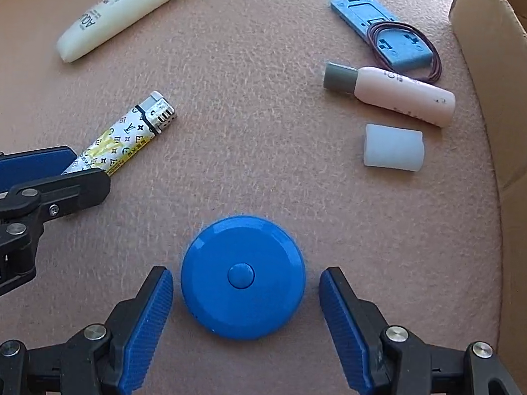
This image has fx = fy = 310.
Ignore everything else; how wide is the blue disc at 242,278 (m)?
About 0.047 m.

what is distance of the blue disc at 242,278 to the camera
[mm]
Around 110 mm.

